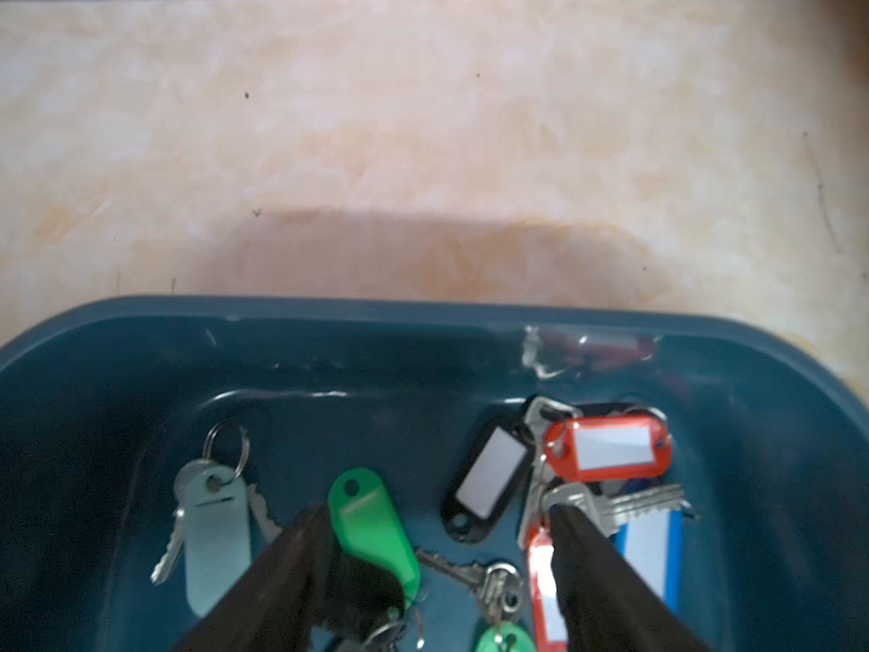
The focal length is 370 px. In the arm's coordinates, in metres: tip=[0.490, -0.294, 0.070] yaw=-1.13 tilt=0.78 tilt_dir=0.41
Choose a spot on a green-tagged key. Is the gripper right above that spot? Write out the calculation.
Green-tagged key: pixel (366, 523)
Going straight down, the gripper lands at: (431, 498)
Error right in the picture ≈ -0.024 m
Error up in the picture ≈ -0.007 m
Picture right, in the arm's axes = (cos(yaw), sin(yaw)) = (cos(-1.13), sin(-1.13)) = (0.427, -0.904)
Picture up, in the arm's axes = (-sin(yaw), cos(yaw)) = (0.904, 0.427)
Move = error right * picture right + error up * picture up = -0.024 * (0.427, -0.904) + (-0.007) * (0.904, 0.427) = (-0.017, 0.019) m
New position = tip + move = (0.490, -0.294) + (-0.017, 0.019) = (0.473, -0.275) m
Distance to move = sqrt((-0.017)^2 + 0.019^2) = 0.025 m
Lined up (within 0.02 m)? 0.025 >= 0.02, so no
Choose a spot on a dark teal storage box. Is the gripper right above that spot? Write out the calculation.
Dark teal storage box: pixel (45, 459)
Going straight down, the gripper lands at: (431, 498)
Error right in the picture ≈ -0.123 m
Error up in the picture ≈ 0.015 m
Picture right, in the arm's axes = (cos(yaw), sin(yaw)) = (cos(-1.13), sin(-1.13)) = (0.427, -0.904)
Picture up, in the arm's axes = (-sin(yaw), cos(yaw)) = (0.904, 0.427)
Move = error right * picture right + error up * picture up = -0.123 * (0.427, -0.904) + 0.015 * (0.904, 0.427) = (-0.039, 0.118) m
New position = tip + move = (0.490, -0.294) + (-0.039, 0.118) = (0.451, -0.176) m
Distance to move = sqrt((-0.039)^2 + 0.118^2) = 0.124 m
Lined up (within 0.02 m)? 0.124 >= 0.02, so no
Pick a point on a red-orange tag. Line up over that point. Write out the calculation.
Red-orange tag: pixel (595, 447)
Going straight down, the gripper lands at: (431, 498)
Error right in the picture ≈ 0.064 m
Error up in the picture ≈ 0.018 m
Picture right, in the arm's axes = (cos(yaw), sin(yaw)) = (cos(-1.13), sin(-1.13)) = (0.427, -0.904)
Picture up, in the arm's axes = (-sin(yaw), cos(yaw)) = (0.904, 0.427)
Move = error right * picture right + error up * picture up = 0.064 * (0.427, -0.904) + 0.018 * (0.904, 0.427) = (0.044, -0.050) m
New position = tip + move = (0.490, -0.294) + (0.044, -0.050) = (0.534, -0.344) m
Distance to move = sqrt(0.044^2 + (-0.050)^2) = 0.067 m
Lined up before the move (within 0.02 m)? 0.067 >= 0.02, so no
